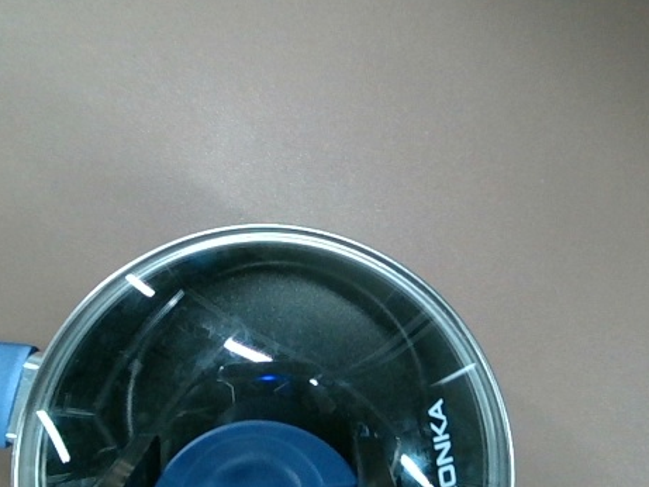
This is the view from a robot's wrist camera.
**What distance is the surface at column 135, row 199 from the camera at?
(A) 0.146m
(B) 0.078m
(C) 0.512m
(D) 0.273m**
D

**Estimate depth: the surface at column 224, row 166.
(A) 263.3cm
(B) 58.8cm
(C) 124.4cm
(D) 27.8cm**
D

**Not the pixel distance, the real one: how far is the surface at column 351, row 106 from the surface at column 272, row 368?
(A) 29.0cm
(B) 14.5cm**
B

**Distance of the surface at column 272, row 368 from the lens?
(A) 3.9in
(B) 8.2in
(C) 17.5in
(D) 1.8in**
B

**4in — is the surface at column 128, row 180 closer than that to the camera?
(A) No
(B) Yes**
A

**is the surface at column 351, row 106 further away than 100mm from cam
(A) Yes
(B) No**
A

